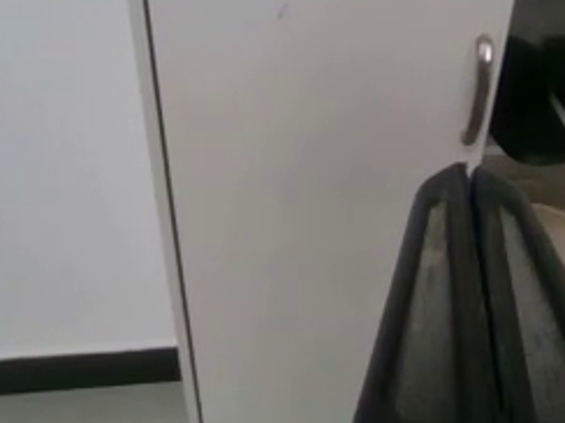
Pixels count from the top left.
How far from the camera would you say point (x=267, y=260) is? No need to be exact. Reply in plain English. Looks like 603 millimetres.
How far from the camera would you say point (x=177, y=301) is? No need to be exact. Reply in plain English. Looks like 612 millimetres.
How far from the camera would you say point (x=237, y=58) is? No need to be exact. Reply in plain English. Looks like 486 millimetres.
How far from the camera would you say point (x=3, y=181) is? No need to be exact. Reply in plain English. Looks like 873 millimetres.
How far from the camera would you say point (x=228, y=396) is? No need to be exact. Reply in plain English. Looks like 714 millimetres.
